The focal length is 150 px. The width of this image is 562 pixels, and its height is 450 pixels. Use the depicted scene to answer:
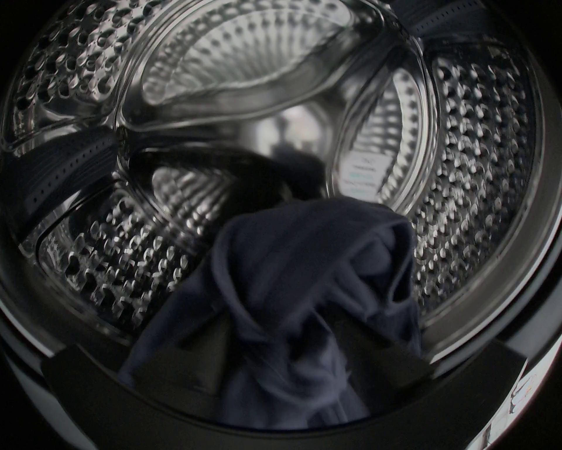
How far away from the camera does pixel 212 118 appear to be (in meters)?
0.136

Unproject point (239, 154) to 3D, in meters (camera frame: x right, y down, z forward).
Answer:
(-0.049, -0.083, 0.166)

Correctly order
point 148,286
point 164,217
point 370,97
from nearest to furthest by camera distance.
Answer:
point 370,97 < point 148,286 < point 164,217

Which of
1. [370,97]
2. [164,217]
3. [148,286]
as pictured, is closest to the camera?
[370,97]

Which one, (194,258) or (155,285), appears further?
(194,258)

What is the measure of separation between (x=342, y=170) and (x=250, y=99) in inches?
5.28

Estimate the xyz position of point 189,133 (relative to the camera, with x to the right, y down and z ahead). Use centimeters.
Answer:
(-10.8, -10.8, 14.7)

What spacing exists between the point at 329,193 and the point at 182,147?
20.2 centimetres

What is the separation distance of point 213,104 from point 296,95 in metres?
0.087

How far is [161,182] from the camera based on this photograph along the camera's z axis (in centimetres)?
19.2

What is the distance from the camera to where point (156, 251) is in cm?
19.4

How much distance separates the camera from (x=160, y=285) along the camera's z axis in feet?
0.572

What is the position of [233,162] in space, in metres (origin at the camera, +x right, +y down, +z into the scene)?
(-0.059, -0.077, 0.177)

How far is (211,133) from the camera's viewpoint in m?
0.148

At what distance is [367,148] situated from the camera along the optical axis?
0.169 metres

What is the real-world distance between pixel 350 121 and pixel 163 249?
1.046 feet

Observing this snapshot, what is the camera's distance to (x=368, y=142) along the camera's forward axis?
165mm

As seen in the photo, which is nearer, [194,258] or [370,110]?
[370,110]

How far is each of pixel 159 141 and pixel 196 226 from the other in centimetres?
14.9

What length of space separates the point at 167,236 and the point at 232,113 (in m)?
0.216

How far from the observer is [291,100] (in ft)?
0.410

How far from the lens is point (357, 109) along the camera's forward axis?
135 millimetres

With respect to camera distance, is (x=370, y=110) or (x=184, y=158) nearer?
(x=370, y=110)
